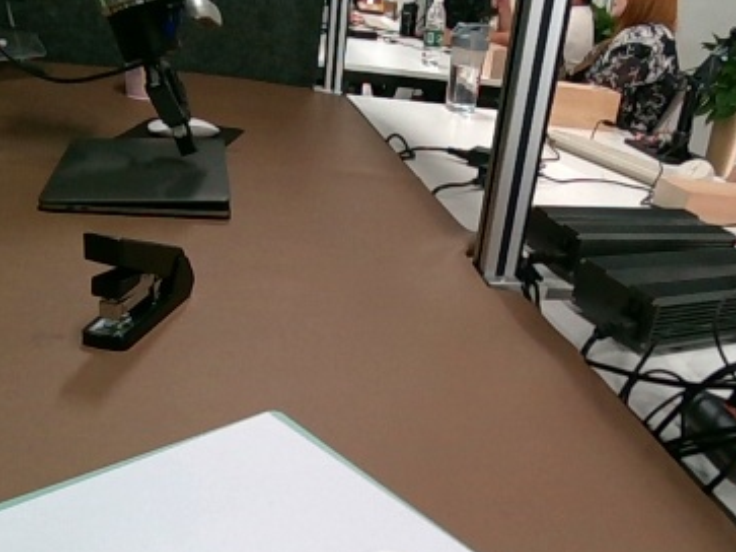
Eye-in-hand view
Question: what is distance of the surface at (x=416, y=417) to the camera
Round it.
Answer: 58 cm

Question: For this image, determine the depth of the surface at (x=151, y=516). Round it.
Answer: 45 cm

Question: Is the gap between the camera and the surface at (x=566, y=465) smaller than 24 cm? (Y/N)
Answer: N

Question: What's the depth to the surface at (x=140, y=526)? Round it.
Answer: 44 cm

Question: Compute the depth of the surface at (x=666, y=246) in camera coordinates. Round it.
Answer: 93 cm

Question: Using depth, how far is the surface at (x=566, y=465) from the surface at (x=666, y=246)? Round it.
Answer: 48 cm

